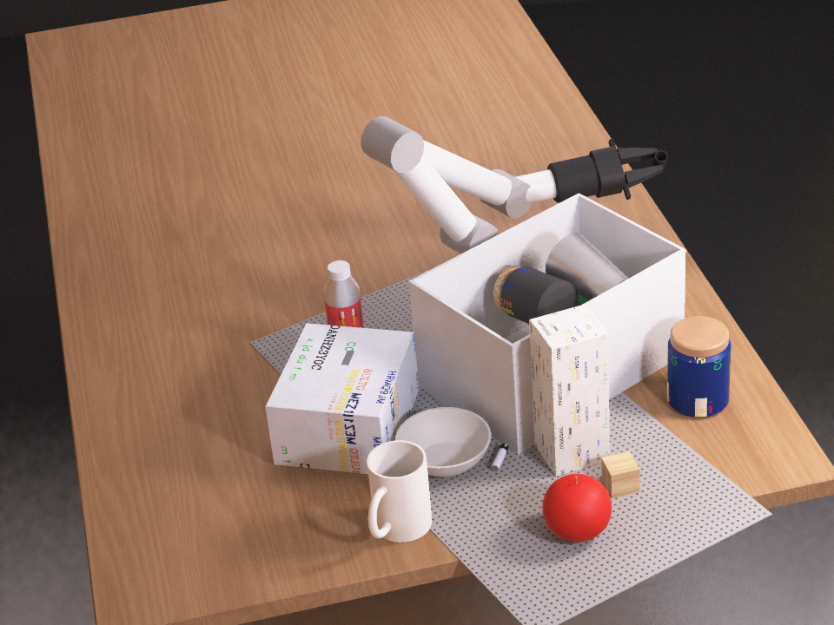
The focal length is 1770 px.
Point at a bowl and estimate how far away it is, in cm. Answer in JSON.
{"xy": [447, 438], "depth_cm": 226.7}
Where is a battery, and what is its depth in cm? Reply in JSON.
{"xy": [499, 457], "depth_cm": 222.5}
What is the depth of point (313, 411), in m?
2.191
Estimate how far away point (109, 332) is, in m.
2.530
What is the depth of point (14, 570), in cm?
334.7
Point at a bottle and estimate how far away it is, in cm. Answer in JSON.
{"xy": [342, 297], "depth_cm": 239.8}
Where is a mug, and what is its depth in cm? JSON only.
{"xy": [399, 491], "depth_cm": 207.8}
